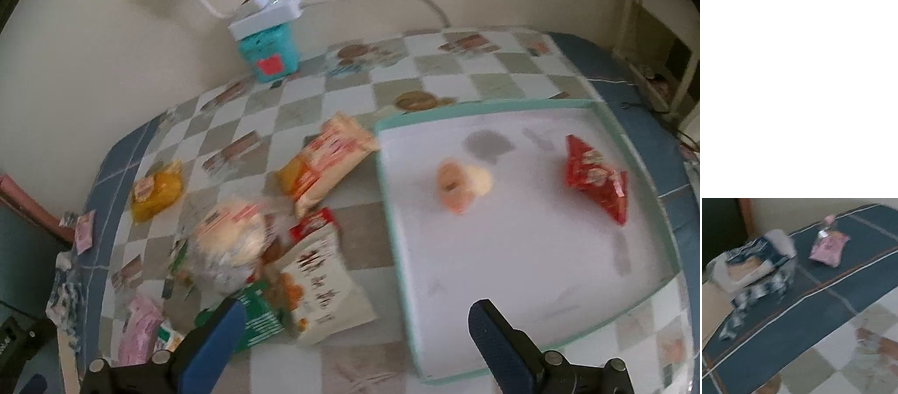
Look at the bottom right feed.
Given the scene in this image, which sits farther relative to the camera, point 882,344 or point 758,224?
point 758,224

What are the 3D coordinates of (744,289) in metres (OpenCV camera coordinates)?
(-0.092, -0.015, 0.377)

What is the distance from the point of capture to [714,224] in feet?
3.985

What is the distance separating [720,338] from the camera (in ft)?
1.028

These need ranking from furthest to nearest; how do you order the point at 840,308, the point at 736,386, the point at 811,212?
1. the point at 811,212
2. the point at 840,308
3. the point at 736,386

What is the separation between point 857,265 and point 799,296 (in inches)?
4.87

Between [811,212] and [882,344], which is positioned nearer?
[882,344]

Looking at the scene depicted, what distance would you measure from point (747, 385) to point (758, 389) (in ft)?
0.053

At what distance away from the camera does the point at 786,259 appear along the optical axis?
15.36 inches

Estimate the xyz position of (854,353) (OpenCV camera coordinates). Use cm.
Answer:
(6.9, 7.3, 27.8)

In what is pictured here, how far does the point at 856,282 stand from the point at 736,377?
9.32 inches

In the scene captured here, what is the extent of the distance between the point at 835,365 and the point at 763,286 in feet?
0.469

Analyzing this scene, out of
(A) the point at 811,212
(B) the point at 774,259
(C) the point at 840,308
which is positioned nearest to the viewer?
(C) the point at 840,308

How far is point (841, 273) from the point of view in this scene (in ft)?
1.297

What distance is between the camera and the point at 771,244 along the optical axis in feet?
1.388

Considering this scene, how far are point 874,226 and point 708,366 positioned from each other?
45.7 cm

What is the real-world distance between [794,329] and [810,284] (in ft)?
0.312

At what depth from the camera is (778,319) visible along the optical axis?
33.9 centimetres

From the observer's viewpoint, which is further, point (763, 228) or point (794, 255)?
point (763, 228)

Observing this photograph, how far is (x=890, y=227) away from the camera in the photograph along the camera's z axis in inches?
20.03

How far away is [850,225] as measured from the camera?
0.528 meters

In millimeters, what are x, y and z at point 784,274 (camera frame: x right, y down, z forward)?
(-24, -33, 347)

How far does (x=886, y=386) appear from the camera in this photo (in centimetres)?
23.9
